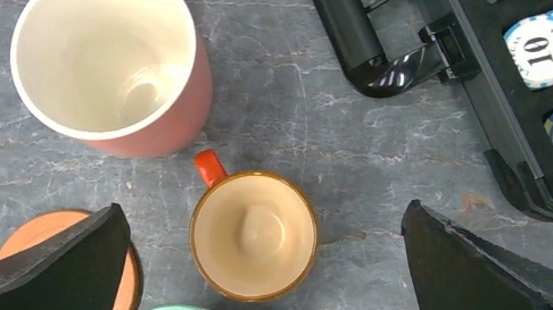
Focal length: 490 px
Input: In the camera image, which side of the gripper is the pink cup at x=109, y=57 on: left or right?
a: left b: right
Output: a: left
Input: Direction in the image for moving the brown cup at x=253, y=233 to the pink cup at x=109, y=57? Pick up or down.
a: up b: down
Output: a: up
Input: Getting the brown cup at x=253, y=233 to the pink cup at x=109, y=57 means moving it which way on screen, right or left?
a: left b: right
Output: a: left
